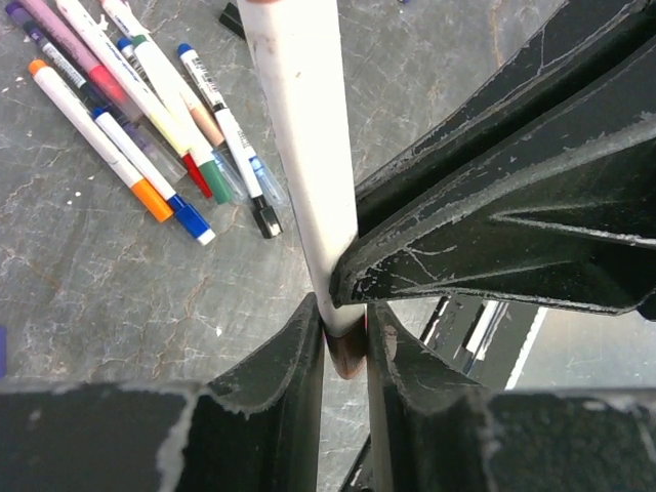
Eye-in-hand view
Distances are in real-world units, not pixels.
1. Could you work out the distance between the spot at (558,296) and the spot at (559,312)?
43.8 cm
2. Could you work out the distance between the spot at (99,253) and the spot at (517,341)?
39.7 cm
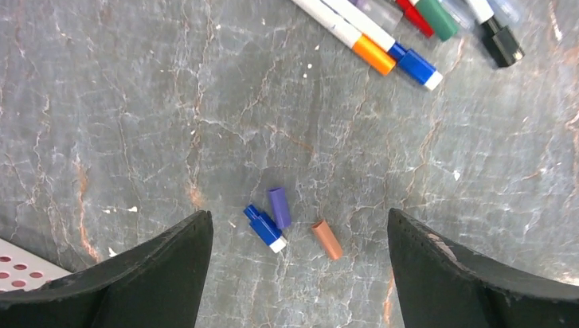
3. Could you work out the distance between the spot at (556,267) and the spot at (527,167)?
8.0 cm
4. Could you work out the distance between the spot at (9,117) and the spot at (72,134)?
5.6 cm
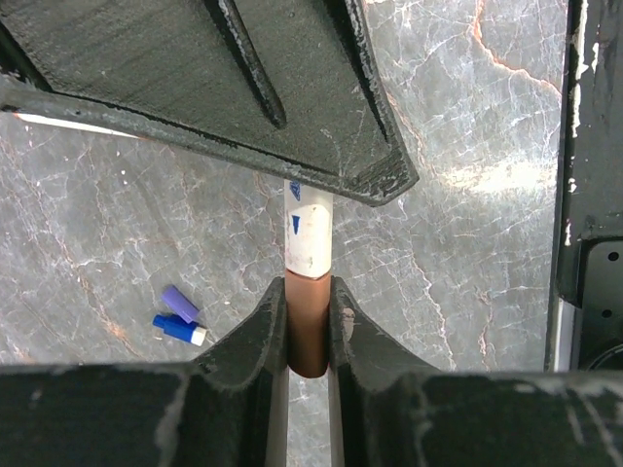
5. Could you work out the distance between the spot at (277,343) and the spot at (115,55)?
6.2 cm
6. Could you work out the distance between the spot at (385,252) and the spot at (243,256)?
10.2 cm
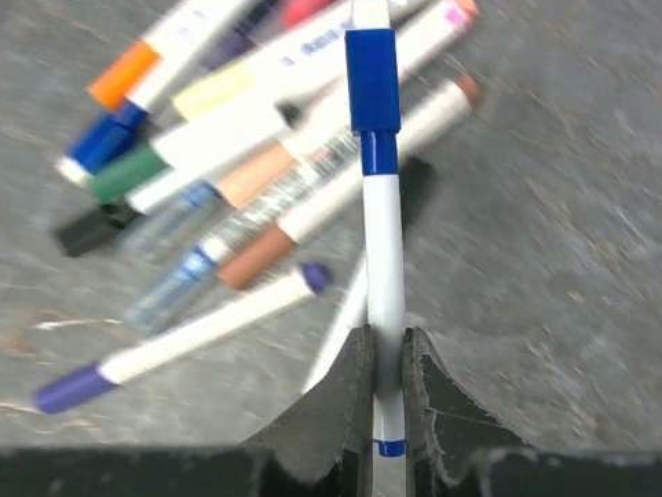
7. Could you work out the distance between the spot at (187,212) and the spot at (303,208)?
4.7 cm
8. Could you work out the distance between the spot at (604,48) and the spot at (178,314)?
20.1 cm
